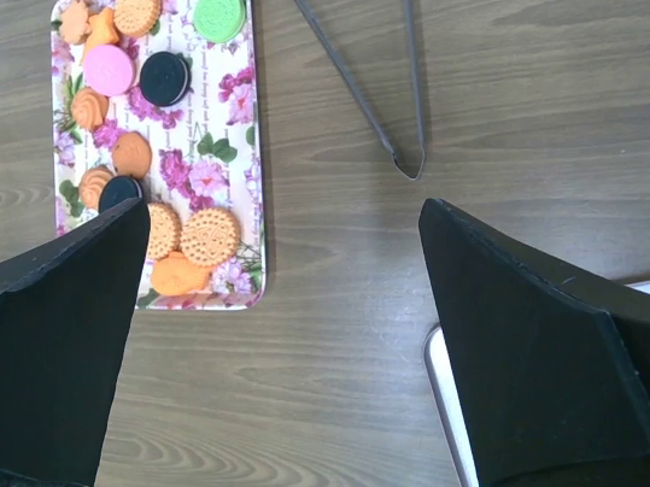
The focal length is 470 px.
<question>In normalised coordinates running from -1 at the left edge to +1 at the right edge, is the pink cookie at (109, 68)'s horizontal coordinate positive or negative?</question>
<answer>negative</answer>
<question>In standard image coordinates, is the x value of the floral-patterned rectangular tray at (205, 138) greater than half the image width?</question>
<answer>no</answer>
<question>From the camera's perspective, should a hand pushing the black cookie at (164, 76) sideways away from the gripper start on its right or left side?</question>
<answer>right</answer>
